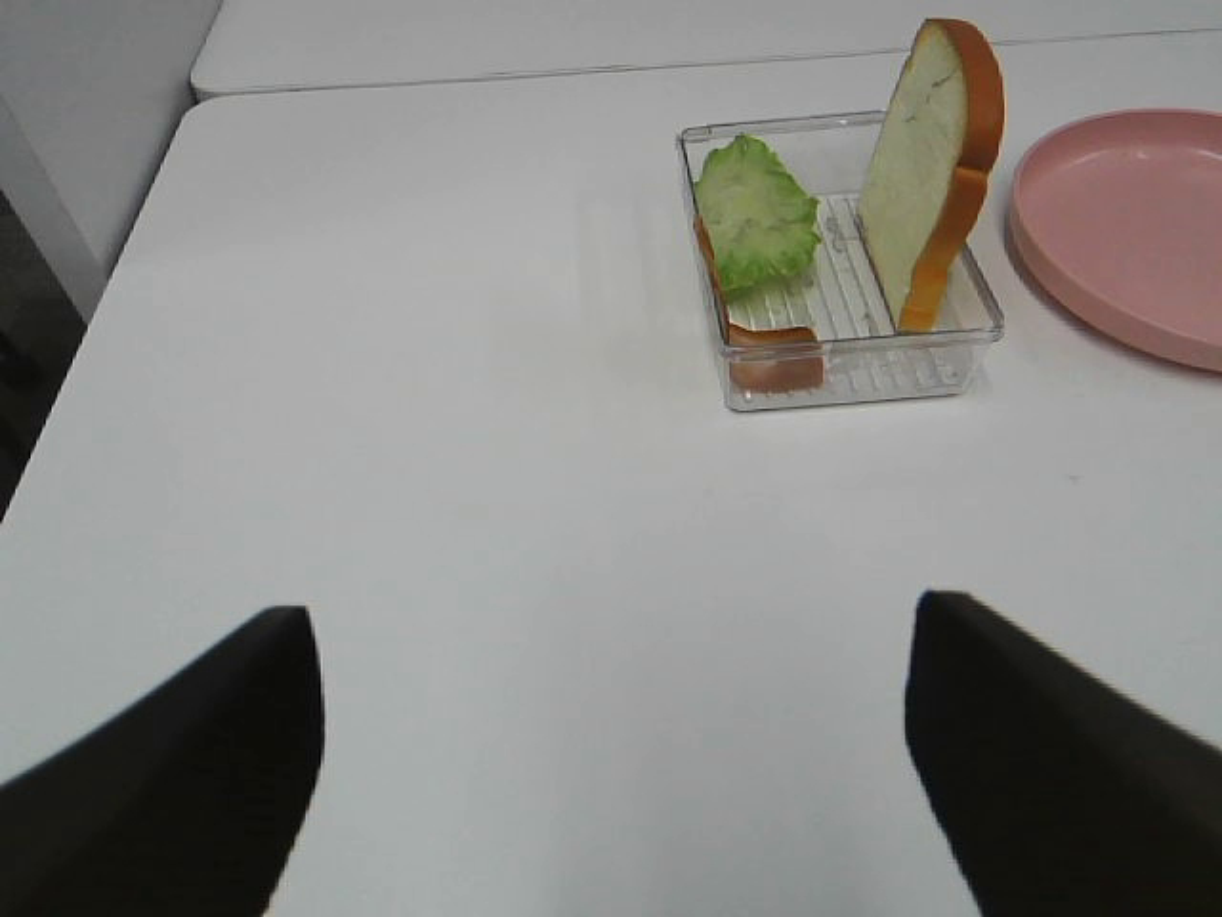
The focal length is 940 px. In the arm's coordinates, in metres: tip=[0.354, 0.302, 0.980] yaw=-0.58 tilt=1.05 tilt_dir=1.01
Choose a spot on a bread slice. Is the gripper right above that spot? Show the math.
Bread slice: at (940, 138)
Where the gripper would land: below the image
Offset right in the image: about 0.158 m
Offset up in the image: about 0.334 m
Image right, in the arm's axes = (cos(yaw), sin(yaw)) = (cos(-0.58), sin(-0.58)) = (0.836, -0.548)
Image up, in the arm's axes = (-sin(yaw), cos(yaw)) = (0.548, 0.836)
Move = offset right * image right + offset up * image up = 0.158 * (0.836, -0.548) + 0.334 * (0.548, 0.836) = (0.315, 0.193) m
New position = tip + move = (0.354, 0.302) + (0.315, 0.193) = (0.669, 0.495) m
Distance to move = sqrt(0.315^2 + 0.193^2) = 0.369 m
Lined up (within 0.02 m)? 0.369 >= 0.02, so no
